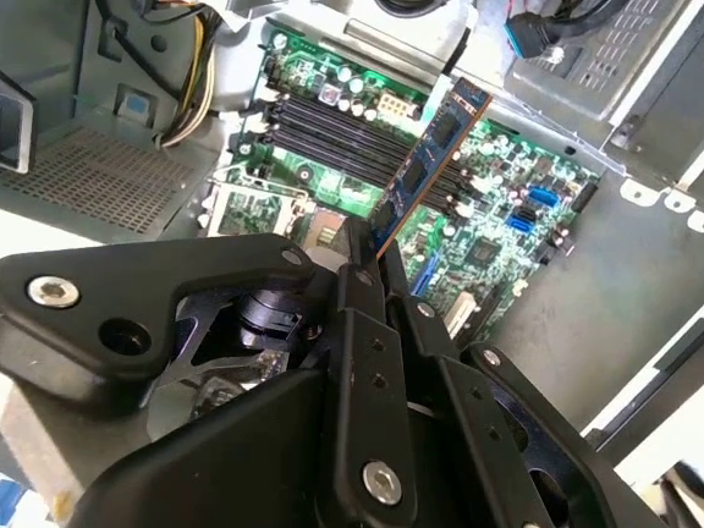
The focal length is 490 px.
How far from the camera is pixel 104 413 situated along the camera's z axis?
0.065m

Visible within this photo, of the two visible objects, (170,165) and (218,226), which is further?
(218,226)

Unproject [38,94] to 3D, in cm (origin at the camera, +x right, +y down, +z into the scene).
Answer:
(-17.4, -9.4, 26.3)

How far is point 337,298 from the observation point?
111 mm

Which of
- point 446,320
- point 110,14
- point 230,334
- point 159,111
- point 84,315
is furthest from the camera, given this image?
point 446,320

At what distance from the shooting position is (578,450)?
98 mm

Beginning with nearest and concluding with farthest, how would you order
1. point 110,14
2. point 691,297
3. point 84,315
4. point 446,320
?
point 84,315
point 691,297
point 110,14
point 446,320

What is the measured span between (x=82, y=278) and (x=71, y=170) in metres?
0.202

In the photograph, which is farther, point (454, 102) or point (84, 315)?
point (454, 102)

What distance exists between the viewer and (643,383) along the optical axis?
235mm

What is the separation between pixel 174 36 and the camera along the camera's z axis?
0.980ft

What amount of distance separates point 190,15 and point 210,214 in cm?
12.1

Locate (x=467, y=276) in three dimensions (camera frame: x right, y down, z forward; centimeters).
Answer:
(9.1, 1.0, 38.1)

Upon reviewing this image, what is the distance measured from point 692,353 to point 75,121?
358 mm

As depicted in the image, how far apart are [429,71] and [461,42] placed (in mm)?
28

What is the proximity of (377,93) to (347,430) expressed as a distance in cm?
27.4

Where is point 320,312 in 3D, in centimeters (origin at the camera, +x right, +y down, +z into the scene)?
(-0.7, 1.1, 11.4)

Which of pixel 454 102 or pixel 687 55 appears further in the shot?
pixel 687 55

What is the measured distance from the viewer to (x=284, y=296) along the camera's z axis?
0.108 meters

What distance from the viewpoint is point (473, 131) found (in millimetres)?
324

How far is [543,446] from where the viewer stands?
101 mm

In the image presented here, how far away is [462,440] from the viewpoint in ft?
0.264

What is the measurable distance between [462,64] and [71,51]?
0.246 metres
